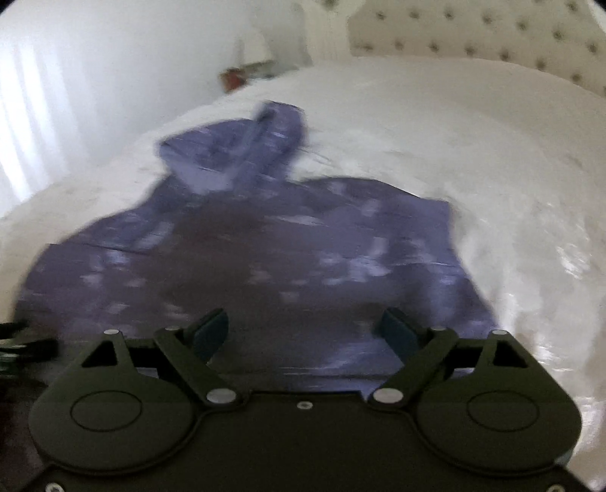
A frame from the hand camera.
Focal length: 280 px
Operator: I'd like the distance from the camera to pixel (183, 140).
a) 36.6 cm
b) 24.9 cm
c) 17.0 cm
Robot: a
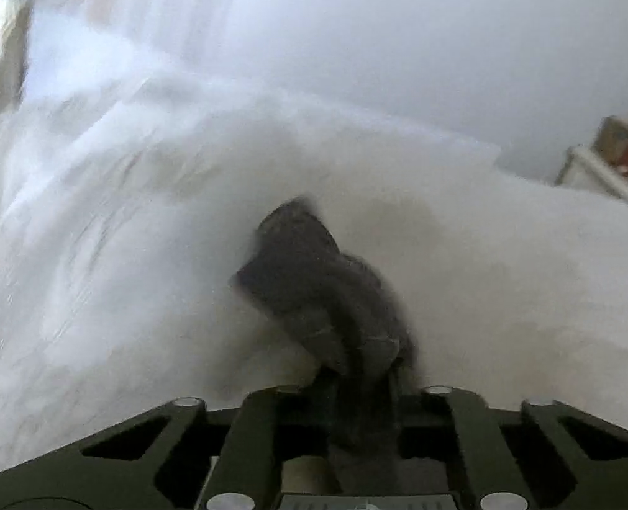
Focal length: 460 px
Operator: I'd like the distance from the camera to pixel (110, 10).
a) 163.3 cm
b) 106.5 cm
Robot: b
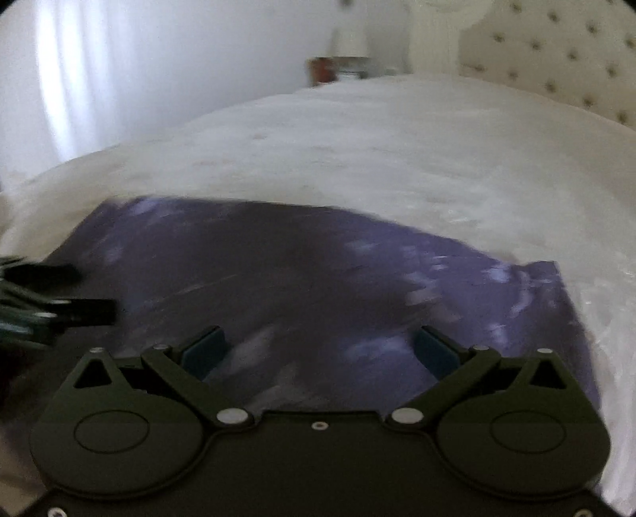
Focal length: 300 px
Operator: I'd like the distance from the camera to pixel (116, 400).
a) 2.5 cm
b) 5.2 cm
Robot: b
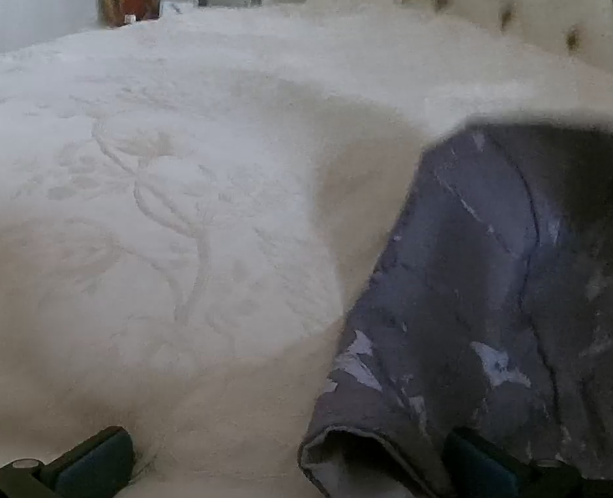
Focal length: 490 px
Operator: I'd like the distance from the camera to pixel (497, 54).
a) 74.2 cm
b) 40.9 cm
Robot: a
